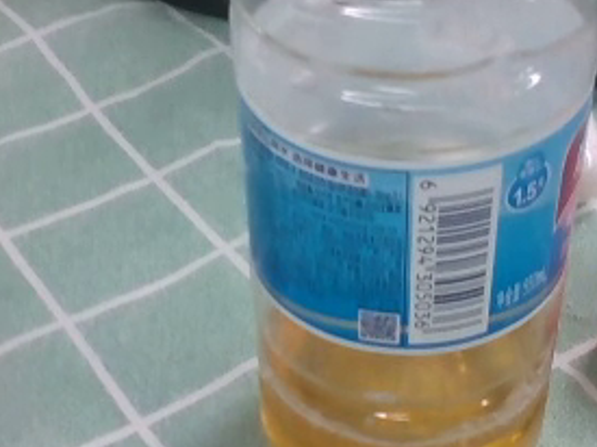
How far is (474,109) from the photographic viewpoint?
203mm

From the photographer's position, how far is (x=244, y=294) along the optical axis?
333 millimetres

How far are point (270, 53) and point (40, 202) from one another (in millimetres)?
170

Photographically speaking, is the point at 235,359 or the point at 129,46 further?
the point at 129,46

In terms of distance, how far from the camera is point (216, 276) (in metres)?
0.34

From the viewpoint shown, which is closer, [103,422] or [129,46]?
[103,422]

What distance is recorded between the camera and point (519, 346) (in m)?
0.24

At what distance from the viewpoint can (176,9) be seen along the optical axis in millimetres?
435

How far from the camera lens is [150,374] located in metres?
0.31

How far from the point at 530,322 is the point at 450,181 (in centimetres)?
4.5

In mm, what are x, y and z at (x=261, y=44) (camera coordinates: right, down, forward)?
(-6, -28, 207)

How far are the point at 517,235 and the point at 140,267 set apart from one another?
5.61 inches

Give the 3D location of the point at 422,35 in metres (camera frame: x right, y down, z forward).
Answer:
(0.018, -0.028, 0.195)

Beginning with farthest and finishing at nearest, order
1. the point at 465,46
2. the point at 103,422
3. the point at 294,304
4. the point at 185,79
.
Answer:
the point at 185,79, the point at 103,422, the point at 294,304, the point at 465,46

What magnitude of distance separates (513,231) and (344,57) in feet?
0.15

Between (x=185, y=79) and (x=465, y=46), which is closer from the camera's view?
(x=465, y=46)

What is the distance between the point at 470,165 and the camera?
8.23 inches

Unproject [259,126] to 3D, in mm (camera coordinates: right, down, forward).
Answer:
(-7, -16, 219)

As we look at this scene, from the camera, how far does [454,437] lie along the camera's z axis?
257 mm

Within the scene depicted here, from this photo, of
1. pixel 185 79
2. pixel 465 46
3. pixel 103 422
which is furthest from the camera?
pixel 185 79

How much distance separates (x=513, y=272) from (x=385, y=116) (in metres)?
0.04

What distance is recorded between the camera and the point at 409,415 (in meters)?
0.25

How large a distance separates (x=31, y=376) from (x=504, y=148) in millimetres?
151
